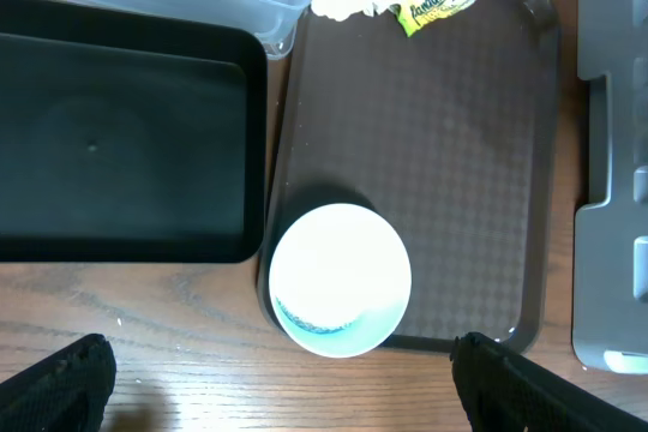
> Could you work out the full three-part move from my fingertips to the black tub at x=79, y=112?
About 16.1 cm to the left, 1.1 cm up and 24.2 cm forward.
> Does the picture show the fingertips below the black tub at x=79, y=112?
Yes.
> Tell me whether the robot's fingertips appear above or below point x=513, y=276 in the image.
The robot's fingertips appear below point x=513, y=276 in the image.
